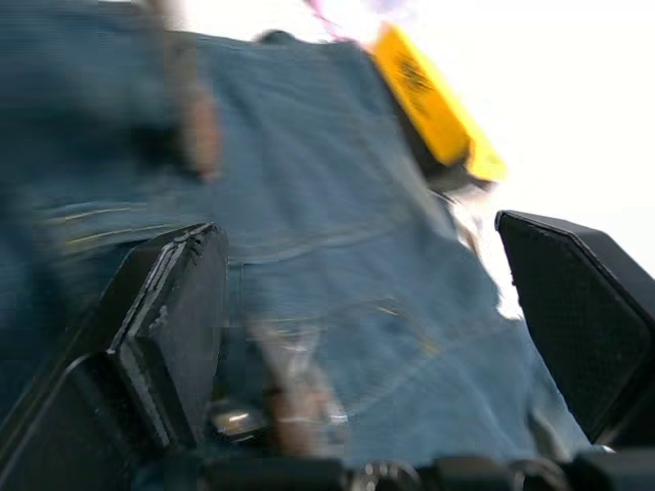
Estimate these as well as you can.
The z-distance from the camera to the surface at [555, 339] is 7.8 cm.
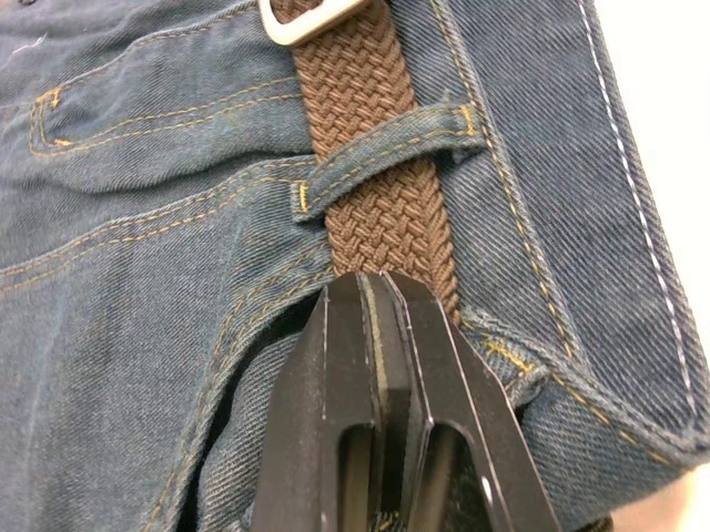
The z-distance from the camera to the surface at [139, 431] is 11.1 cm.
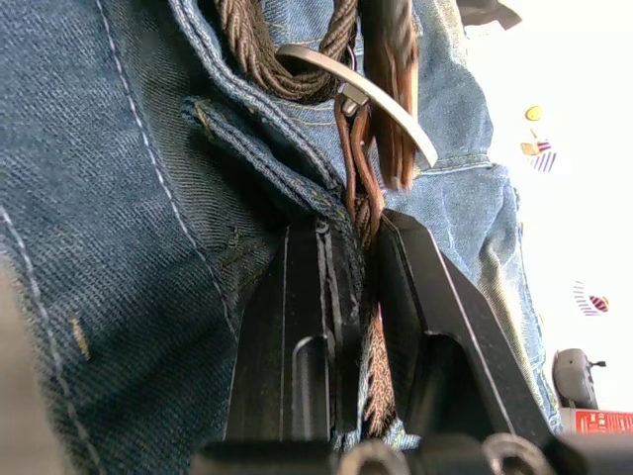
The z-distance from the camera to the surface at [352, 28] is 8.7 cm.
